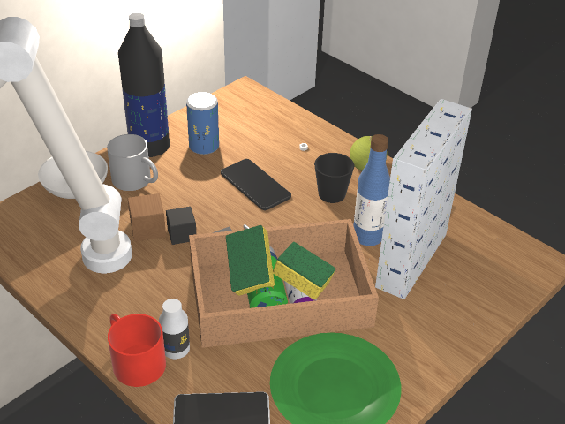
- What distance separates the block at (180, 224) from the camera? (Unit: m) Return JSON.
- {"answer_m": 1.57}
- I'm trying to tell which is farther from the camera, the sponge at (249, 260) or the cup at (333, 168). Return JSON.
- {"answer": "cup"}
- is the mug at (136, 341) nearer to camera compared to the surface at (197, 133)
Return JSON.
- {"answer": true}
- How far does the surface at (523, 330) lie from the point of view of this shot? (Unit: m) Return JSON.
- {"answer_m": 2.36}
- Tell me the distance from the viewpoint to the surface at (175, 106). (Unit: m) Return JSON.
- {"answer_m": 2.06}
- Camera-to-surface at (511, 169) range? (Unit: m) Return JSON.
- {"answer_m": 2.91}
